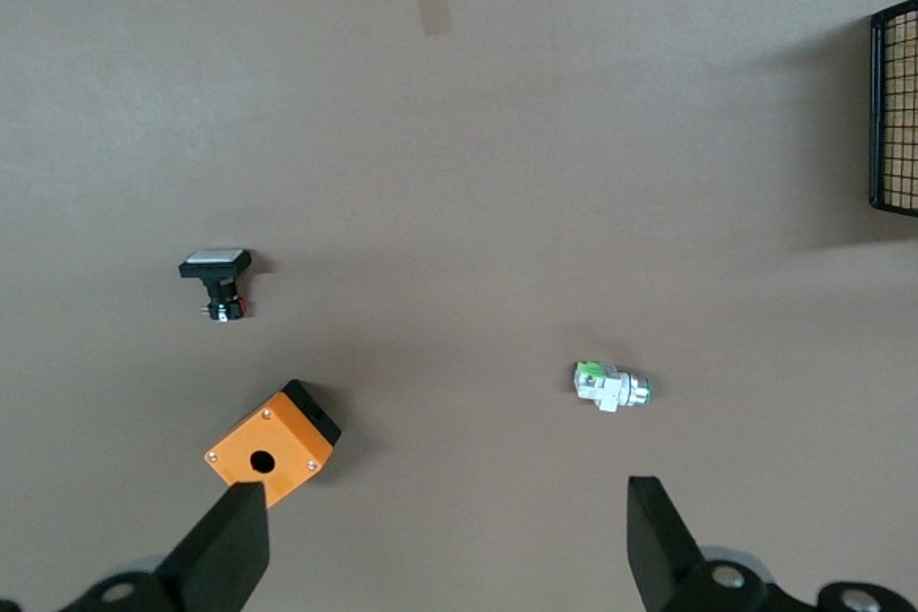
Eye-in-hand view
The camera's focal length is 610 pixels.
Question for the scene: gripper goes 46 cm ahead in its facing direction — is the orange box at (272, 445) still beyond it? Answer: no
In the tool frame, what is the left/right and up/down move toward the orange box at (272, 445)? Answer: Move the gripper 17.3 cm to the left and 12.2 cm down.
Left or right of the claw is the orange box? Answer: Left for the orange box.
